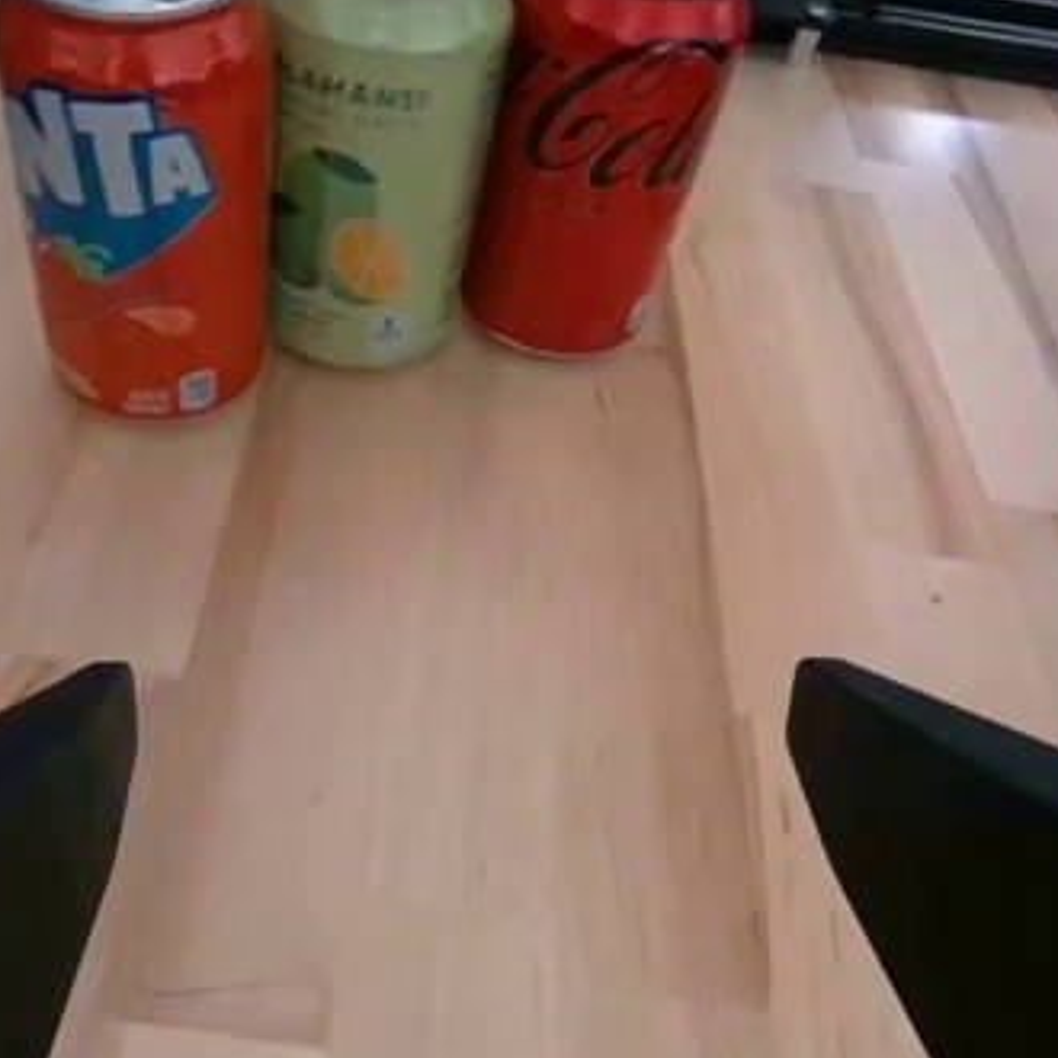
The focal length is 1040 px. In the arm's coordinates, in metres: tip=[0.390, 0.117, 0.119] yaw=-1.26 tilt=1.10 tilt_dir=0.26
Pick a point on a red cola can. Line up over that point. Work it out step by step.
Red cola can: pixel (629, 27)
Where the gripper would land: (363, 1055)
Offset right in the picture ≈ 0.055 m
Offset up in the picture ≈ 0.209 m
Picture right, in the arm's axes = (cos(yaw), sin(yaw)) = (cos(-1.26), sin(-1.26)) = (0.306, -0.952)
Picture up, in the arm's axes = (-sin(yaw), cos(yaw)) = (0.952, 0.306)
Move = offset right × picture right + offset up × picture up = 0.055 × (0.306, -0.952) + 0.209 × (0.952, 0.306) = (0.216, 0.012) m
New position = tip + move = (0.390, 0.117) + (0.216, 0.012) = (0.606, 0.129) m
Length of the move = √(0.216² + 0.012²) = 0.216 m
Lined up to begin with (within 0.02 m)? 0.216 ≥ 0.02, so no
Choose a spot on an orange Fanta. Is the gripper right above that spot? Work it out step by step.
Orange Fanta: pixel (133, 33)
Where the gripper would land: (363, 1055)
Offset right in the picture ≈ -0.064 m
Offset up in the picture ≈ 0.168 m
Picture right, in the arm's axes = (cos(yaw), sin(yaw)) = (cos(-1.26), sin(-1.26)) = (0.306, -0.952)
Picture up, in the arm's axes = (-sin(yaw), cos(yaw)) = (0.952, 0.306)
Move = offset right × picture right + offset up × picture up = -0.064 × (0.306, -0.952) + 0.168 × (0.952, 0.306) = (0.140, 0.112) m
New position = tip + move = (0.390, 0.117) + (0.140, 0.112) = (0.530, 0.229) m
Length of the move = √(0.140² + 0.112²) = 0.179 m
Lined up (within 0.02 m)? 0.179 ≥ 0.02, so no
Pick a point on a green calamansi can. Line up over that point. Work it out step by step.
Green calamansi can: pixel (389, 1)
Where the gripper would land: (363, 1055)
Offset right in the picture ≈ -0.008 m, ignoring height (the point only appears right of the landing spot because of the viewpoint)
Offset up in the picture ≈ 0.199 m
Picture right, in the arm's axes = (cos(yaw), sin(yaw)) = (cos(-1.26), sin(-1.26)) = (0.306, -0.952)
Picture up, in the arm's axes = (-sin(yaw), cos(yaw)) = (0.952, 0.306)
Move = offset right × picture right + offset up × picture up = -0.008 × (0.306, -0.952) + 0.199 × (0.952, 0.306) = (0.187, 0.069) m
New position = tip + move = (0.390, 0.117) + (0.187, 0.069) = (0.577, 0.186) m
Length of the move = √(0.187² + 0.069²) = 0.199 m
Lined up to begin with (within 0.02 m)? 0.199 ≥ 0.02, so no
